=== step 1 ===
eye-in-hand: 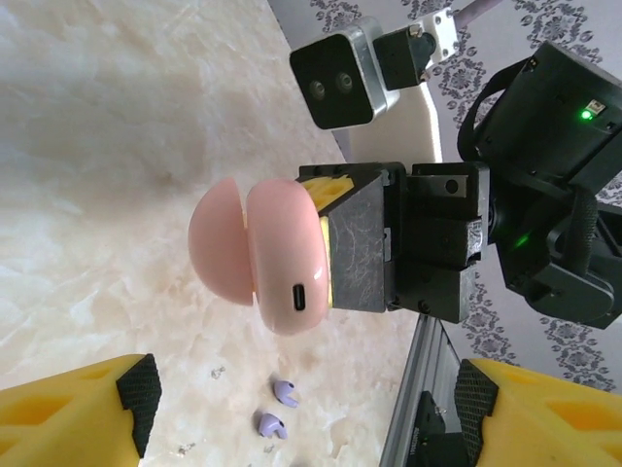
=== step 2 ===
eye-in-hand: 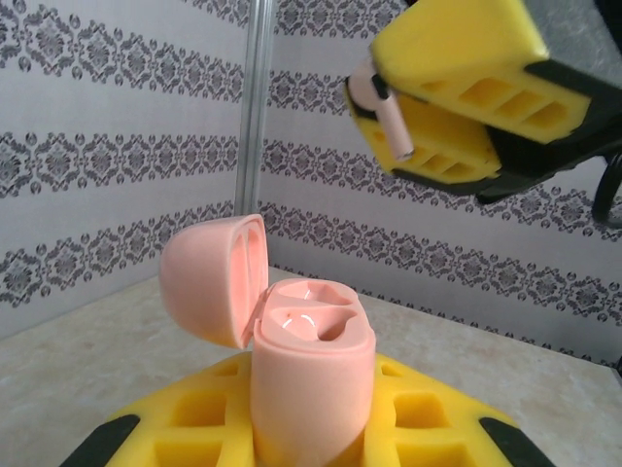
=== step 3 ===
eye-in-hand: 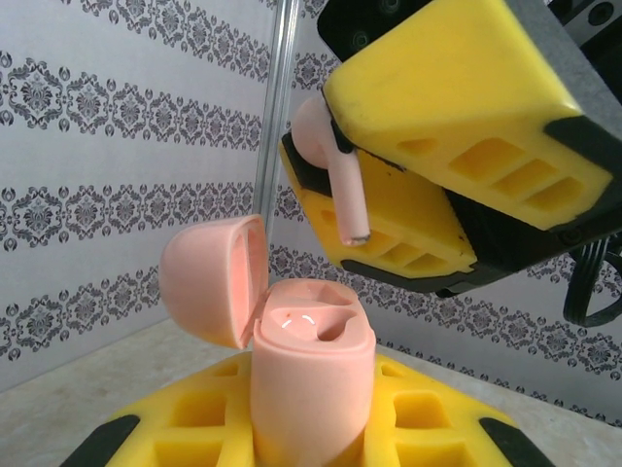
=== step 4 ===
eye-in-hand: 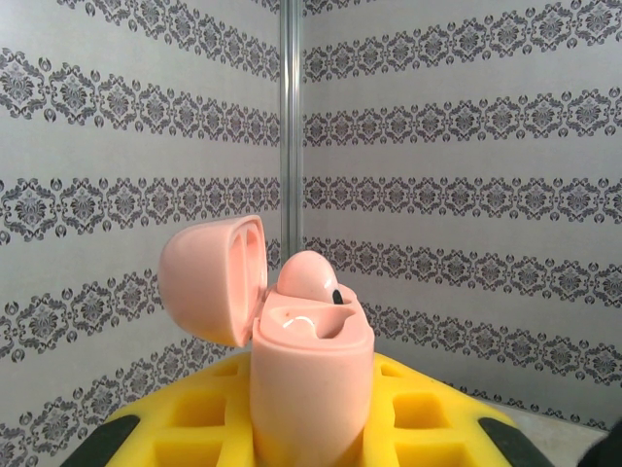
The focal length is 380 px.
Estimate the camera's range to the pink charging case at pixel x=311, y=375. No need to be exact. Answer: 6 centimetres
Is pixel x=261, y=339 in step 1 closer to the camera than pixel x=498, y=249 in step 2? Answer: yes
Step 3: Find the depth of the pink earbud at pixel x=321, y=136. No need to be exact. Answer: 7 centimetres
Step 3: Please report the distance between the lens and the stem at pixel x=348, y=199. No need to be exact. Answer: 7 centimetres
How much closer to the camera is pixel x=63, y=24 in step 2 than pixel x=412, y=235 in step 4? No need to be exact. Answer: 32 centimetres
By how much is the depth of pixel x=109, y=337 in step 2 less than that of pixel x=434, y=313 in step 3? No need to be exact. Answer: 25 centimetres
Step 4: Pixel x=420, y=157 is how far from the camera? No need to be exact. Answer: 72 centimetres
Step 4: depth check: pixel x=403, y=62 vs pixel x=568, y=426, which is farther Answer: pixel x=403, y=62
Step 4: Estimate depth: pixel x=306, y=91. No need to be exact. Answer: 82 centimetres
